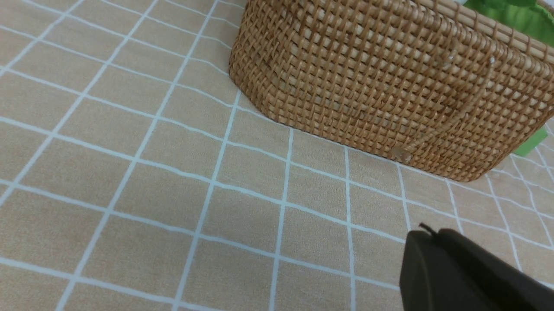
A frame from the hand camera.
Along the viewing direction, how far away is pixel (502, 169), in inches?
about 15.4in
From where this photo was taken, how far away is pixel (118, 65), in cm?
about 29.0cm
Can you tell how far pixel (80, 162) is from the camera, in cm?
about 22.2cm
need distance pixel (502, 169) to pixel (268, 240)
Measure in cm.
about 28.2cm
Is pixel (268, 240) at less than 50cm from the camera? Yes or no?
yes
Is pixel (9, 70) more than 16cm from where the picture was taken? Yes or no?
yes
